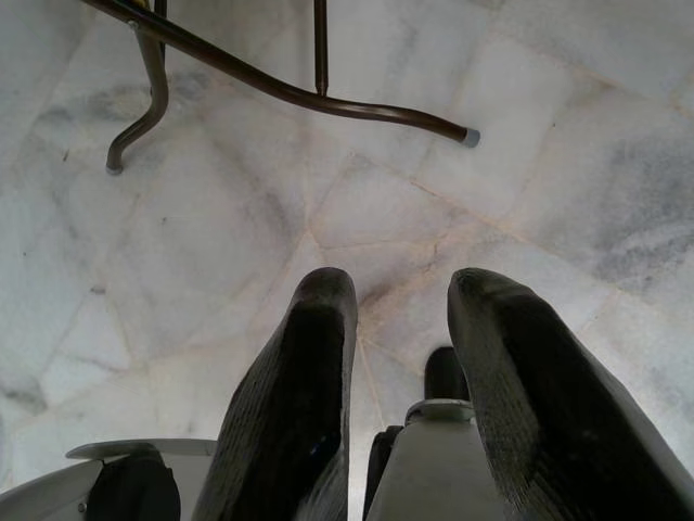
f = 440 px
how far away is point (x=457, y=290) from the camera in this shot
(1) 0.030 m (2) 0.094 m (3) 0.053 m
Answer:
2
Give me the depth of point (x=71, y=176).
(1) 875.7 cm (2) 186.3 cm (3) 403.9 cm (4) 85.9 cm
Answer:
4
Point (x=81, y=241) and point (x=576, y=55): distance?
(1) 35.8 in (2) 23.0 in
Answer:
1
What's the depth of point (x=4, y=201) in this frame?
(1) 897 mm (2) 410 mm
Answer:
1
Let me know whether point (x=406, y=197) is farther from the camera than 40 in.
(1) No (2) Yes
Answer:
1
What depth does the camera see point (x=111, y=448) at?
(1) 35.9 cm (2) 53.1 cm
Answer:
1
